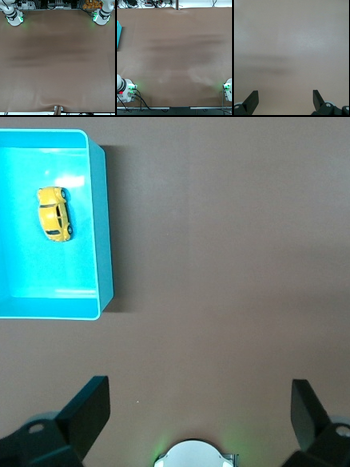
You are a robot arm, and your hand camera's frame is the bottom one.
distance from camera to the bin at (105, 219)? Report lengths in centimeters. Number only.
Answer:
59.4
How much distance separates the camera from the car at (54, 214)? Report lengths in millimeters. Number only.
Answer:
579
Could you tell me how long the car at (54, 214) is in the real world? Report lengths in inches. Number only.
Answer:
4.0
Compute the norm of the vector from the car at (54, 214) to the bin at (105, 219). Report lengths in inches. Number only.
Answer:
3.6
